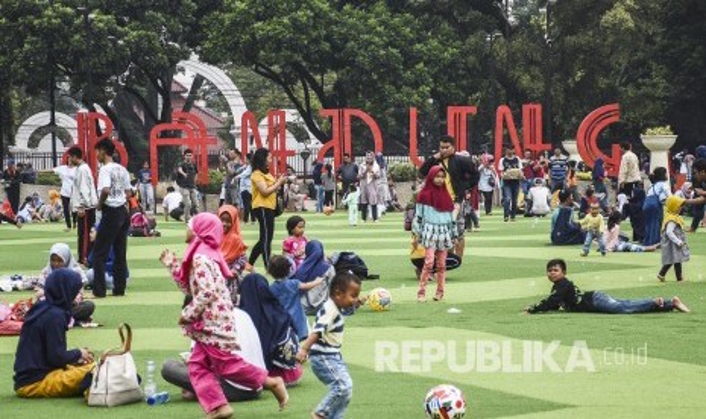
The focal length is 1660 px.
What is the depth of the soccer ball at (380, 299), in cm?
1798.4
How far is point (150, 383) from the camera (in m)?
12.09
